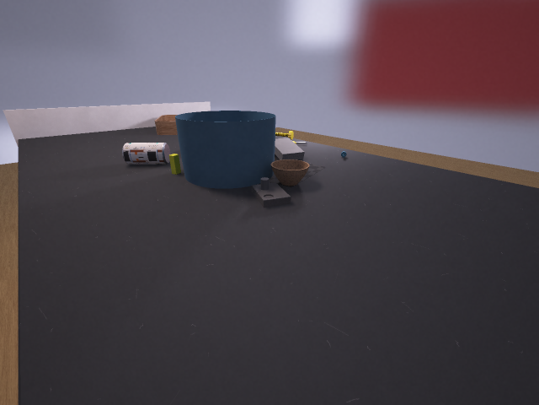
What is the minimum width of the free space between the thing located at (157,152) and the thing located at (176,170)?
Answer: 7.3 centimeters.
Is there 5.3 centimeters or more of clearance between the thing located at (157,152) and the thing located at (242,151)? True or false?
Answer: True.
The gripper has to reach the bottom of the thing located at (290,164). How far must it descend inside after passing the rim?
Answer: 4.1 centimeters.
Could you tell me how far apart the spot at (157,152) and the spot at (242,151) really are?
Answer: 32.5 centimeters.
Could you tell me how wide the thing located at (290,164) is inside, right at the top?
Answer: 9.0 centimeters.
